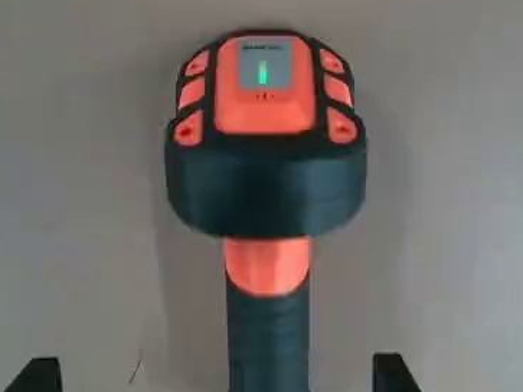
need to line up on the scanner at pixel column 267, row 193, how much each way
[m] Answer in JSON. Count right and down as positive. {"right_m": 0.013, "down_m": -0.044}
